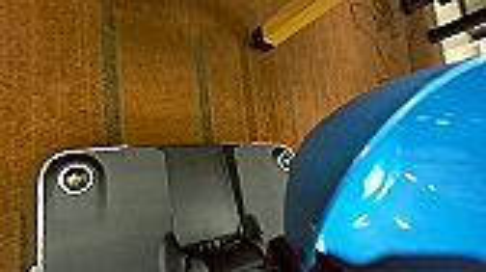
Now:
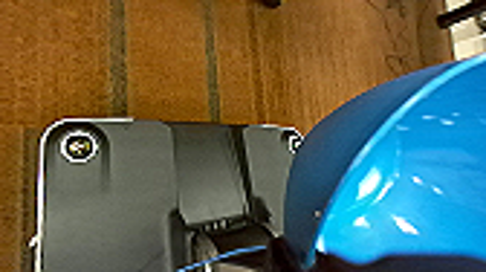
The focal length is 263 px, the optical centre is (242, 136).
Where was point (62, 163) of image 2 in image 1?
[59, 195]
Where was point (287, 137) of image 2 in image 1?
[278, 154]
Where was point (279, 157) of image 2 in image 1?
[270, 175]
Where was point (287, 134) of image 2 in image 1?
[279, 151]
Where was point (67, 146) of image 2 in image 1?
[65, 178]
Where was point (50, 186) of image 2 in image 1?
[49, 219]
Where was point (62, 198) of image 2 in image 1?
[61, 229]
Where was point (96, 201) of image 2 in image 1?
[94, 230]
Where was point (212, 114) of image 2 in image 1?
[205, 133]
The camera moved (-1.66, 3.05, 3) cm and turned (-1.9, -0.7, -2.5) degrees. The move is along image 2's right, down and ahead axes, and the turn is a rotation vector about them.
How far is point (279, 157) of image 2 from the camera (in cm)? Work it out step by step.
In image 1: (270, 175)
Lens distortion: small
Corrected for the turn = (270, 175) rotated by (1.9, 0.7, 2.5) degrees = (272, 167)
Disparity in y = 167 − 157 = 10 px
Pixels from centre = 167 − 136 = 31 px
Depth = (focal length × move down − pixels from centre × move ahead) ÷ disparity = (263 × 3.05 − 31 × 3) ÷ 10 = (802.15 − 93) ÷ 10 = 709.15 ÷ 10 = 70.9 cm
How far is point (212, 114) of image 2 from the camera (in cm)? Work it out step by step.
In image 1: (205, 133)
Lens distortion: small
Corrected for the turn = (205, 133) rotated by (1.9, 0.7, 2.5) degrees = (209, 123)
Disparity in y = 123 − 114 = 9 px, too small to triangulate
Depth by eye ≈ 94.4 cm
